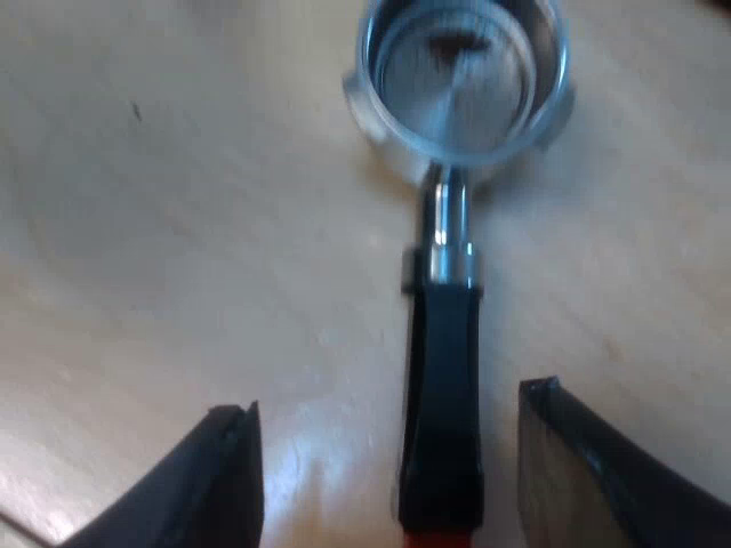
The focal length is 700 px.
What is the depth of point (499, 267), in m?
0.251
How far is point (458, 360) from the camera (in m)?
0.211
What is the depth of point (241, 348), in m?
0.241
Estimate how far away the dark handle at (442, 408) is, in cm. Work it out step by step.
Real span: about 2.1 cm
Endpoints: (407, 408), (478, 408)
Apparent span = 478 - 407 = 71 px
Distance = focal length * real span / apparent span = 700 * 2.1 / 71 = 20.7 cm
